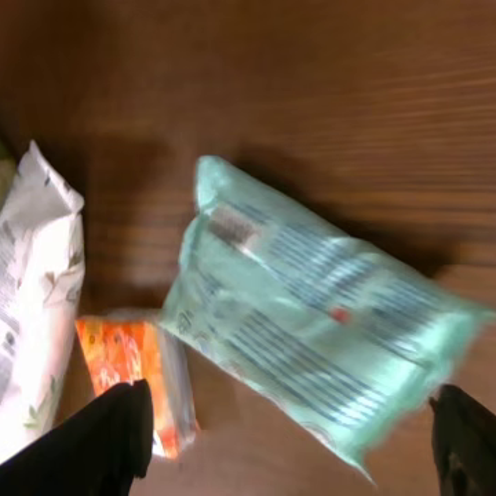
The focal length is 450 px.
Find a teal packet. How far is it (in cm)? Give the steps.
Pixel: (306, 312)
Edges: (259, 393), (347, 236)
Size in pixels = √((347 - 259)² + (393 - 236)²) = 180 px
Actual size ≈ 6.8 cm
Distance = focal length × actual size / size in pixels = 450 × 6.8 / 180 = 17.0 cm
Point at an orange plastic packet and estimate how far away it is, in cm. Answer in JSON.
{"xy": [132, 352], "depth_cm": 21.8}
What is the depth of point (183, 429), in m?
0.230
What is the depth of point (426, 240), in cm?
17.4
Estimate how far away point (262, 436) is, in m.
0.229
